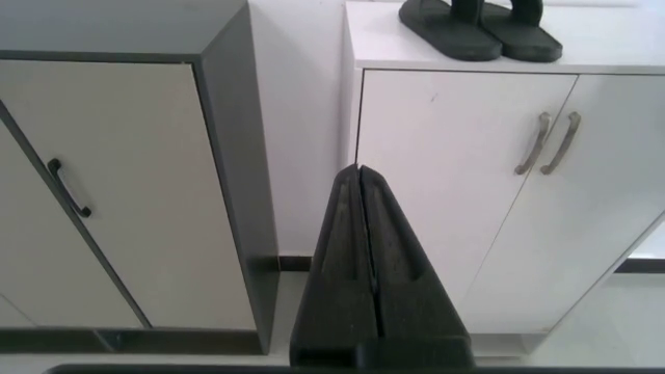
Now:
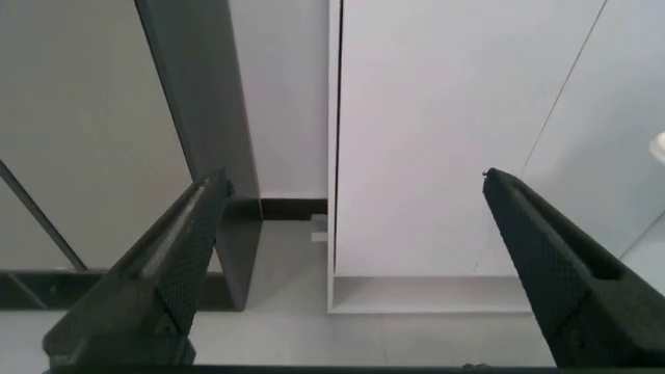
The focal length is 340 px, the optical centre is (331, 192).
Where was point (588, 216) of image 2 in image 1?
[530, 302]
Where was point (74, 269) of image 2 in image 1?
[142, 327]
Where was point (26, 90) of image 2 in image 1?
[139, 233]
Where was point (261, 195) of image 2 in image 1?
[279, 253]
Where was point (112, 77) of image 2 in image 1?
[201, 229]
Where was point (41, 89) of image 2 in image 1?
[149, 233]
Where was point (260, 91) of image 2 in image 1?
[286, 185]
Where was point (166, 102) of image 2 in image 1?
[236, 243]
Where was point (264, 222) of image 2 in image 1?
[281, 273]
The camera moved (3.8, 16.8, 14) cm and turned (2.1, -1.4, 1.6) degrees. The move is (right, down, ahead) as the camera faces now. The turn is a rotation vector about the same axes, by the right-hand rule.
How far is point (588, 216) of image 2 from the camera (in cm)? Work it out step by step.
Same point in image 1: (530, 302)
Lens distortion: small
Corrected for the turn = (530, 302) rotated by (-2.1, 1.4, -1.6) degrees = (547, 312)
Shift in y = 312 - 216 = 96 px
Pixels from centre = 312 - 192 = 120 px
Depth = (focal length * move down - pixels from centre * move ahead) / shift = (340 * 16.8 - 120 * 14) / 96 = (5712 - 1680) / 96 = 4032 / 96 = 42.0 cm
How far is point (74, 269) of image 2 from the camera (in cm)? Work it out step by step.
Same point in image 1: (142, 327)
Lens distortion: small
Corrected for the turn = (142, 327) rotated by (-2.1, 1.4, -1.6) degrees = (154, 345)
Shift in x = 154 - 74 = 80 px
Pixels from centre = 154 - 331 = -177 px
Depth = (focal length * move right - pixels from centre * move ahead) / shift = (340 * 3.8 - (-177) * 14) / 80 = (1292 - (-2478)) / 80 = 3770 / 80 = 47.1 cm
